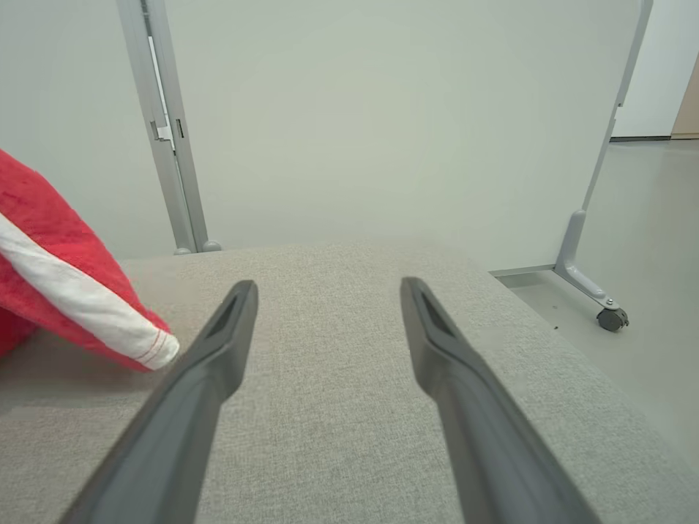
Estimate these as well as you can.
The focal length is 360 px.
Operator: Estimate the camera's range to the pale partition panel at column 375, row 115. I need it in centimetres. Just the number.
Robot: 72.5
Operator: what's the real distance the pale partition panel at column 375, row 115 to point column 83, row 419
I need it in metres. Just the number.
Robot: 0.684
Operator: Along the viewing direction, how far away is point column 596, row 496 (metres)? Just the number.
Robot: 0.208
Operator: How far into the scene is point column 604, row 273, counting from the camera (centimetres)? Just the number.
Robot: 117.9
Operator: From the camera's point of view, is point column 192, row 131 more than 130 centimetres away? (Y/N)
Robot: N
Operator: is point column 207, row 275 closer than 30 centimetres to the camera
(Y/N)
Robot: N
